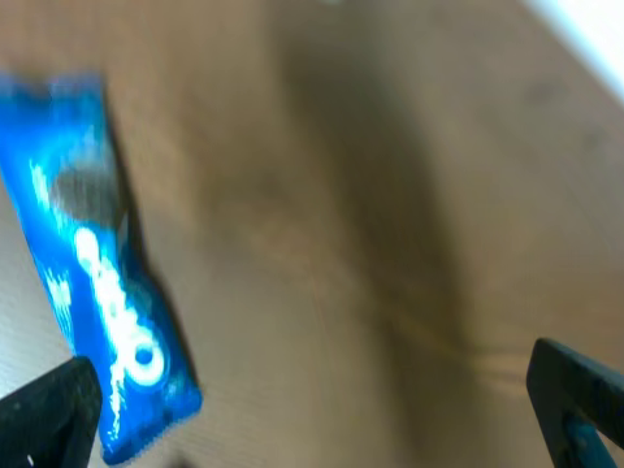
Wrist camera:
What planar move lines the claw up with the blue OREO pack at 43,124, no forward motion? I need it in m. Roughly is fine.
0.13 metres left / 0.03 metres up.
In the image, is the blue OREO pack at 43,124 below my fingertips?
No.
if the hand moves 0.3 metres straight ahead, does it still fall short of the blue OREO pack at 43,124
No.
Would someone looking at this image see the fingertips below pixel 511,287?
Yes.
